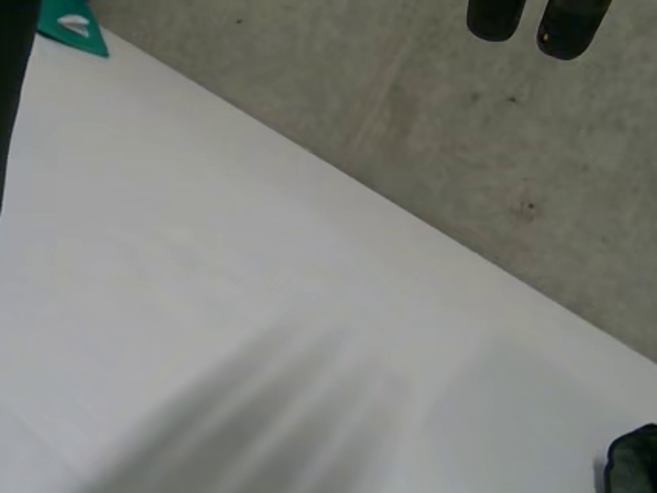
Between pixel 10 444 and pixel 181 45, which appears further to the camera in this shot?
pixel 181 45

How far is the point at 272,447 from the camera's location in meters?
0.291

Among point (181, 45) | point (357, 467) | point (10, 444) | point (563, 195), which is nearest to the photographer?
point (10, 444)

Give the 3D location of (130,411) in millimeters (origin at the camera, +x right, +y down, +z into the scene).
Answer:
(-88, 73, 269)

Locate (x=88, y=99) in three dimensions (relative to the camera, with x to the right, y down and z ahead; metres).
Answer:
(-0.230, -0.141, 0.569)

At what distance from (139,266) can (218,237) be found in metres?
0.088

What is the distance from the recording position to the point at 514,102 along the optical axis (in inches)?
25.87

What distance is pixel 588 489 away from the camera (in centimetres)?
38.2

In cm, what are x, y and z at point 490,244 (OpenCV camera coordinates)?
(18.4, -0.2, 70.2)

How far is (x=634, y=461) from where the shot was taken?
0.381 metres

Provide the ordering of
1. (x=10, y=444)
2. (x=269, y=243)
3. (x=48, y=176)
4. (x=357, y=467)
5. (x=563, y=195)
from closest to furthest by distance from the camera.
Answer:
(x=10, y=444), (x=357, y=467), (x=48, y=176), (x=269, y=243), (x=563, y=195)

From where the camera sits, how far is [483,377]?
44.6cm

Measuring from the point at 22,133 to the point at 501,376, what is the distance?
15.84 inches

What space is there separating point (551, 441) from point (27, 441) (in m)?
0.322

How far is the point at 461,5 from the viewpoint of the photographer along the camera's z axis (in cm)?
65.5

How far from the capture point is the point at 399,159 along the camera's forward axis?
28.38 inches

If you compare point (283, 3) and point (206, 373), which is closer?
point (206, 373)

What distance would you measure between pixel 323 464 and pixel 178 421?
73 millimetres

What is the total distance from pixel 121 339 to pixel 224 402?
0.061 metres

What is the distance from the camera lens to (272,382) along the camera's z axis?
332 millimetres

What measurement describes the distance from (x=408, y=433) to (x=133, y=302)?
17.1 cm

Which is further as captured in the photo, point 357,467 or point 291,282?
point 291,282

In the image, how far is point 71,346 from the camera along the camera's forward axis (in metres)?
0.285
